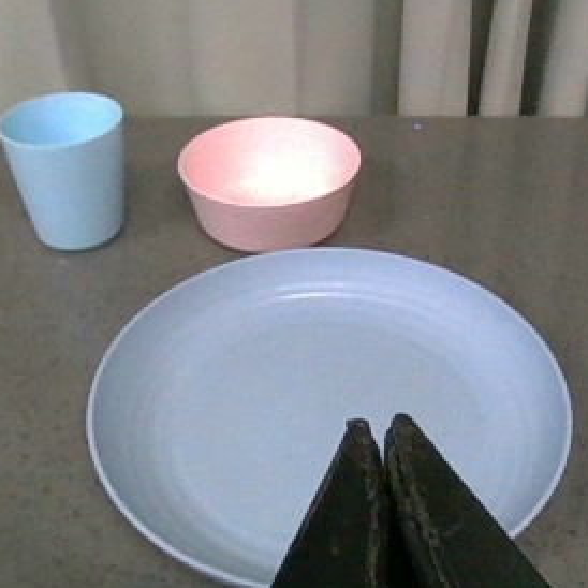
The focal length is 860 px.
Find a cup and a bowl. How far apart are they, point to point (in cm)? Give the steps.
Cup: at (74, 183), depth ≈ 52.2 cm
Bowl: at (269, 179), depth ≈ 61.4 cm
Offset across the image ≈ 11.5 cm
Depth offset = 61.4 - 52.2 = 9.2 cm
Total distance = √(offset across the image² + depth offset²) = √(11.5² + 9.2²) = 14.7 cm
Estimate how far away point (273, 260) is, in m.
0.492
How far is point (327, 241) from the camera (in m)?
0.562
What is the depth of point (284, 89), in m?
0.704
